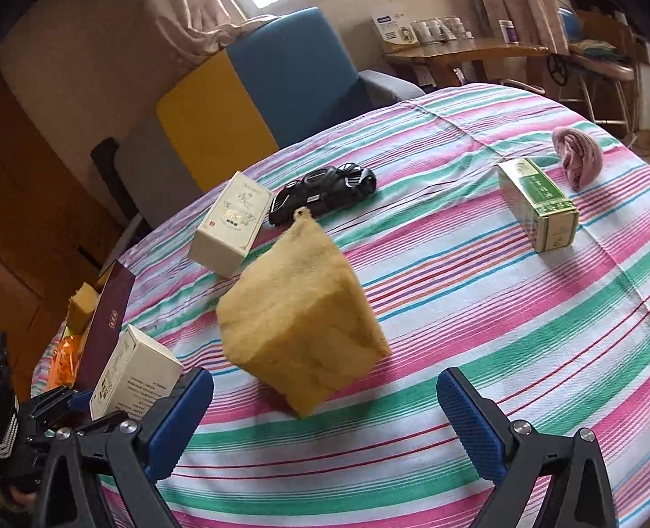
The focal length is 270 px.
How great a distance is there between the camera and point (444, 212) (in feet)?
0.620

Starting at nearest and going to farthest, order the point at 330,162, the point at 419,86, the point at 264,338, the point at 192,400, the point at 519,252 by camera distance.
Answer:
the point at 192,400
the point at 264,338
the point at 519,252
the point at 330,162
the point at 419,86

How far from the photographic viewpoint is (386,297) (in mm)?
163

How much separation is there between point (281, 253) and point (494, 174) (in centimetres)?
19.1

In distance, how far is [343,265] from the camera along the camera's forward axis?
11.5 centimetres

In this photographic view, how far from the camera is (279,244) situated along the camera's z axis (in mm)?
149

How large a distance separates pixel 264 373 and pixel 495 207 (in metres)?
0.190

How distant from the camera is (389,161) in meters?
0.273

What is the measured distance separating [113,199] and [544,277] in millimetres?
1897

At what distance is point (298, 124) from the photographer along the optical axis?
862 millimetres

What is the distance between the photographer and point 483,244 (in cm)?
15.5

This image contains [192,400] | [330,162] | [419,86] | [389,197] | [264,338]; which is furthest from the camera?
[419,86]

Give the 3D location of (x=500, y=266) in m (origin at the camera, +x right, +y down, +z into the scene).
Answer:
(0.106, -0.001, 0.140)

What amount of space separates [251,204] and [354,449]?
0.230 metres

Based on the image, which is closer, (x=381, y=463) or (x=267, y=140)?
(x=381, y=463)

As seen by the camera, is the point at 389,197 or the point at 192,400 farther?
the point at 389,197

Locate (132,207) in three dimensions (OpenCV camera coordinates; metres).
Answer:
(-0.953, -0.305, 1.082)

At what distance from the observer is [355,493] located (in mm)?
91

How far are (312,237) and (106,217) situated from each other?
5.989ft

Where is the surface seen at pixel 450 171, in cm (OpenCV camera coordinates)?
(11.5, -8.7, 21.9)

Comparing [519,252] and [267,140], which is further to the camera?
[267,140]

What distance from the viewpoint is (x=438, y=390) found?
99 mm
